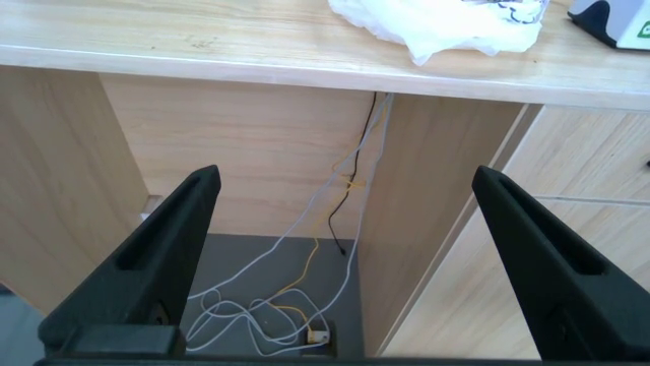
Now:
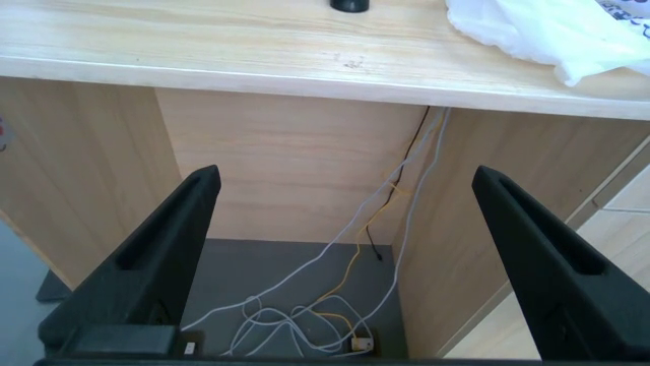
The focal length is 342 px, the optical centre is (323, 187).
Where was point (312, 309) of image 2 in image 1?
[270, 302]
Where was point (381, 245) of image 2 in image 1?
[344, 239]
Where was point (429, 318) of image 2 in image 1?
[377, 311]
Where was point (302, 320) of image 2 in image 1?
[259, 313]
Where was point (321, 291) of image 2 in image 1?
[281, 284]
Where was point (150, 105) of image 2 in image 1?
[95, 95]
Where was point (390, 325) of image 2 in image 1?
[348, 319]
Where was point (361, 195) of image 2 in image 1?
[319, 189]
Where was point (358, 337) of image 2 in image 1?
[313, 329]
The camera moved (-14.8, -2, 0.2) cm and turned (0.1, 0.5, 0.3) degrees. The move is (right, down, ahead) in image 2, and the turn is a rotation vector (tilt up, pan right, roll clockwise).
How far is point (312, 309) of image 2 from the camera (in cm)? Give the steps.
Same point in image 1: (270, 302)
Lens distortion: small
With the camera's turn undone = (270, 302) rotated by (-0.1, -0.5, -0.3) degrees = (268, 303)
Shift in x = 268 - 312 = -44 px
Pixels from centre = 268 - 323 = -55 px
Depth = (focal length * move right - pixels from centre * move ahead) / shift = (342 * (-14.8) - (-55) * 0.2) / (-44) = (-5061.6 - (-11)) / (-44) = -5050.6 / (-44) = 114.8 cm
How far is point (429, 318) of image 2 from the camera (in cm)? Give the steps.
Same point in image 1: (377, 311)
Lens distortion: small
With the camera's turn undone = (377, 311) rotated by (-0.1, -0.5, -0.3) degrees = (375, 311)
Shift in x = 375 - 429 = -54 px
Pixels from centre = 375 - 323 = 52 px
Depth = (focal length * move right - pixels from centre * move ahead) / shift = (342 * (-14.8) - 52 * 0.2) / (-54) = (-5061.6 - 10.4) / (-54) = -5072 / (-54) = 93.9 cm
